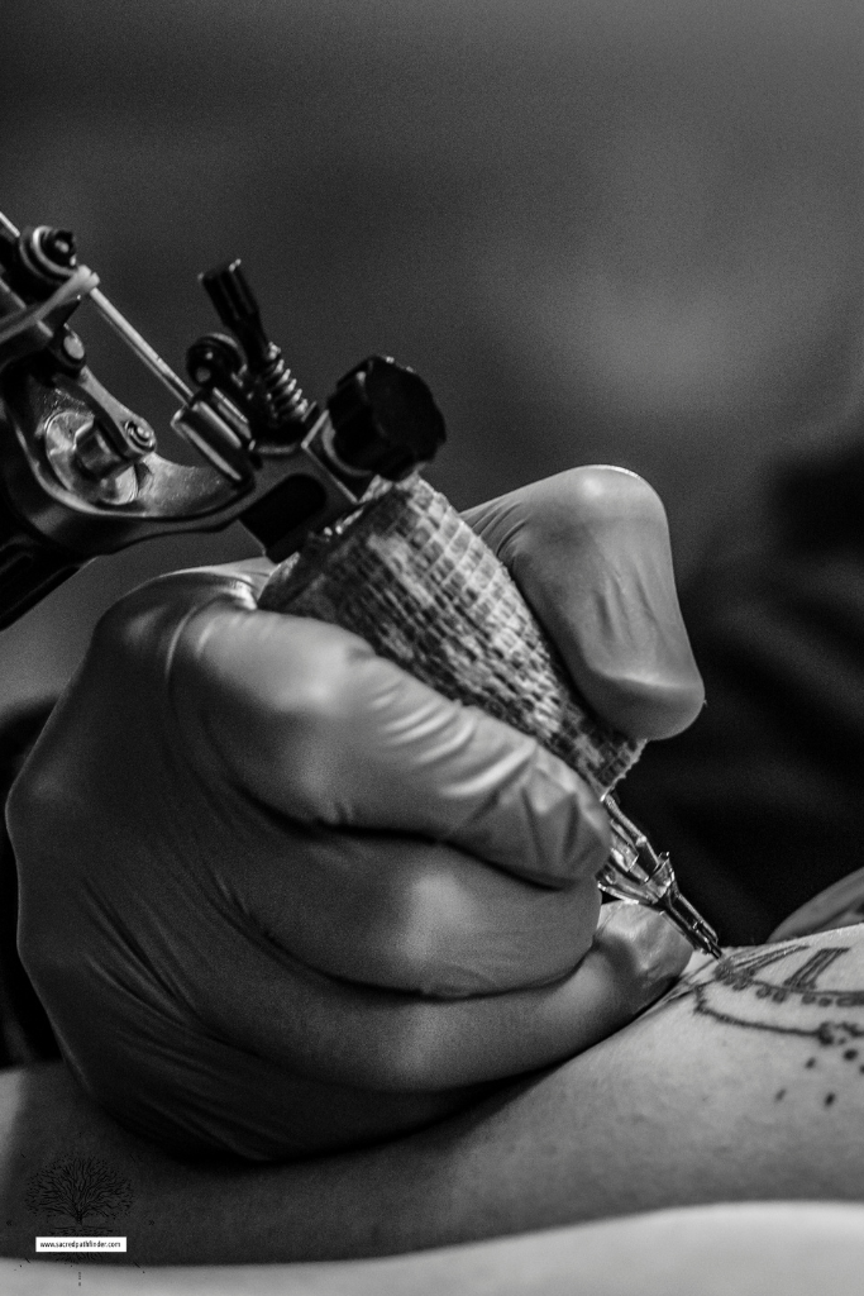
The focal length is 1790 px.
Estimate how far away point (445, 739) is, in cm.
26.0
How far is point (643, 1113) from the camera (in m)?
0.268
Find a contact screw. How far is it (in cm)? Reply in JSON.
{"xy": [259, 353], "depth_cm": 26.3}
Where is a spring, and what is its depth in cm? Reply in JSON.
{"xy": [280, 392], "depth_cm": 26.6}
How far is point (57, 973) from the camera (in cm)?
28.3
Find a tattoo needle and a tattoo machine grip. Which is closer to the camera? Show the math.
Tattoo needle: at (649, 880), depth ≈ 31.5 cm
Tattoo machine grip: at (473, 654), depth ≈ 27.1 cm
Compare the depths: 27.1 < 31.5
Closer to the camera: tattoo machine grip
